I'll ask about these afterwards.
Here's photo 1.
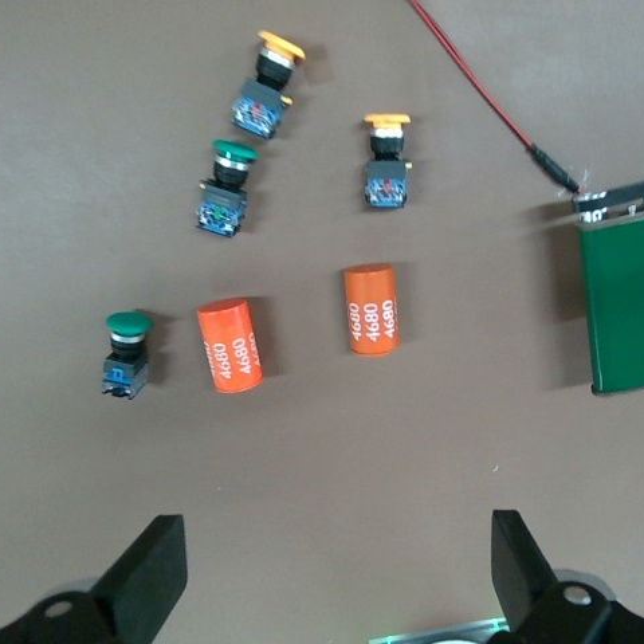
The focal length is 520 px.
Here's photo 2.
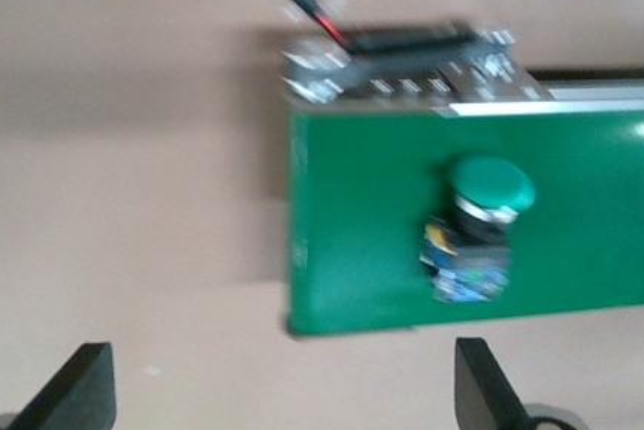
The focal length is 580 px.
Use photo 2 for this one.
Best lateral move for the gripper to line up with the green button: right.
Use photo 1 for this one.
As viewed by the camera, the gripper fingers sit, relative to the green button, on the right.
